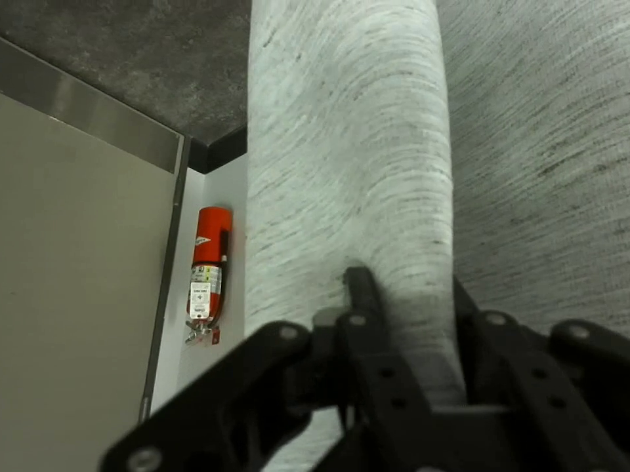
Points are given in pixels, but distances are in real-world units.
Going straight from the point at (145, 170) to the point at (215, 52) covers 0.56 meters.
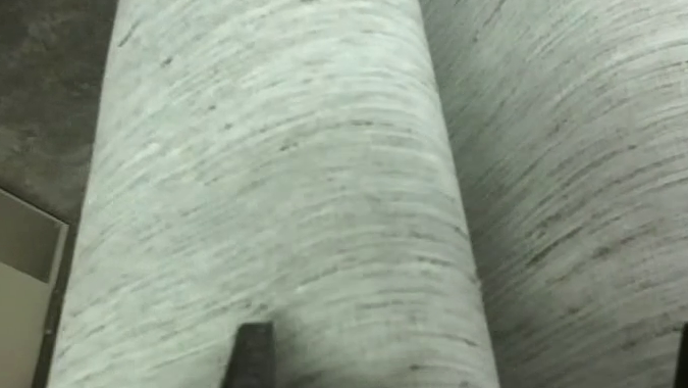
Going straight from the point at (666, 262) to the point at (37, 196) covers 1.99 meters.
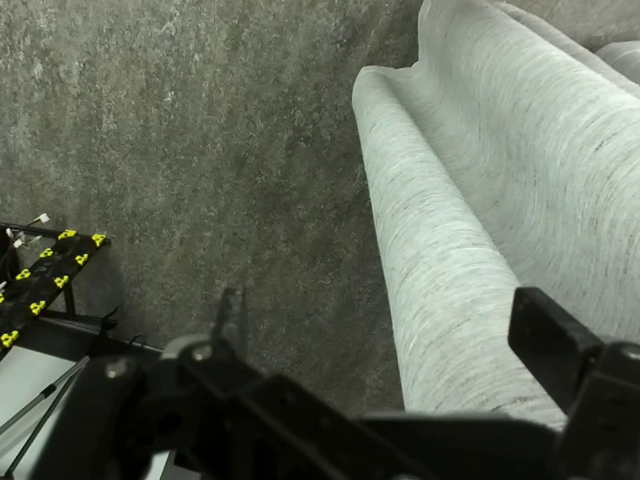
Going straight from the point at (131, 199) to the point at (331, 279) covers 0.65 meters.
